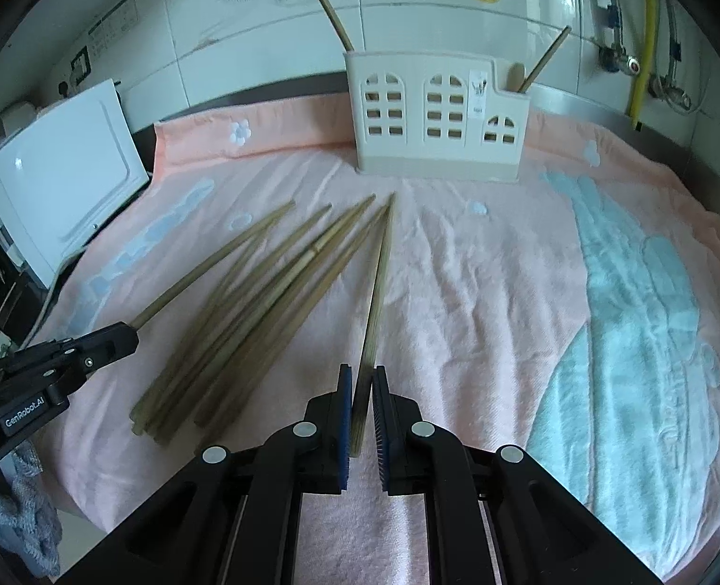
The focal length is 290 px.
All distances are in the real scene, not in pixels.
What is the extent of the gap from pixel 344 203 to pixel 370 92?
122mm

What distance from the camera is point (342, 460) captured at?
0.070m

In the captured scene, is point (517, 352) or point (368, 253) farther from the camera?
point (368, 253)

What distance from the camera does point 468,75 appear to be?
0.207 metres

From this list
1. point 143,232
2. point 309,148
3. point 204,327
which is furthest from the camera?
point 309,148

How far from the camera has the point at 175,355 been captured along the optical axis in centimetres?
16.6

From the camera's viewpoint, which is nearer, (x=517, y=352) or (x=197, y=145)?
(x=517, y=352)

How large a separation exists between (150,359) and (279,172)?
27.2cm

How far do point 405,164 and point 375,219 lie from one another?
0.099m

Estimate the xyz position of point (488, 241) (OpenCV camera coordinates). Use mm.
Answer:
(103, -42, 215)

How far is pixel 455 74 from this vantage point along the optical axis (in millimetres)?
209

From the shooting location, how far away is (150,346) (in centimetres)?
17.3

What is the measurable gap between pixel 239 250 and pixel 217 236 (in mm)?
46

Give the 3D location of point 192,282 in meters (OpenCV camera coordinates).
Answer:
(-0.137, -0.009, 0.209)

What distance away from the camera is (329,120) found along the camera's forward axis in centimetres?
36.1

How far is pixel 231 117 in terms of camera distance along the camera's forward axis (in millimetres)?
377

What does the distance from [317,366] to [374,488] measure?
73 mm

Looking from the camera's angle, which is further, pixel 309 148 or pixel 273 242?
pixel 309 148

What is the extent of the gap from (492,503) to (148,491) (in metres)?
0.174

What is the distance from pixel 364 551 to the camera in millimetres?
88

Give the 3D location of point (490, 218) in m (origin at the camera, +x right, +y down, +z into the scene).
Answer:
(0.117, -0.068, 0.238)

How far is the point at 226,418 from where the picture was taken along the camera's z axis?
0.446ft

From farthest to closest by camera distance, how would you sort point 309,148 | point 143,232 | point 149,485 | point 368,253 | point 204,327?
point 309,148
point 143,232
point 368,253
point 204,327
point 149,485
